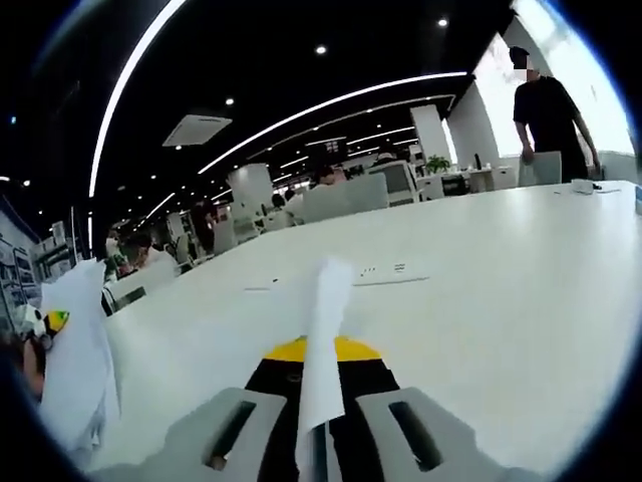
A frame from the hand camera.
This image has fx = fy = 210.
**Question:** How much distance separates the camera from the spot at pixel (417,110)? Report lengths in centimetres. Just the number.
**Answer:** 421.7

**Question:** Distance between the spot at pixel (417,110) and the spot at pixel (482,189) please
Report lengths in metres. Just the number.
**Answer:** 3.054

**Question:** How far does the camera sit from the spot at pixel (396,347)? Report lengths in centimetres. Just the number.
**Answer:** 14.4

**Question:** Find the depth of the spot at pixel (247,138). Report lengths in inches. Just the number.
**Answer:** 159.9

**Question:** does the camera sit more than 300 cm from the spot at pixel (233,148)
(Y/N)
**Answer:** Y.

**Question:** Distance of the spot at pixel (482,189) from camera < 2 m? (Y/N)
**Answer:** N.

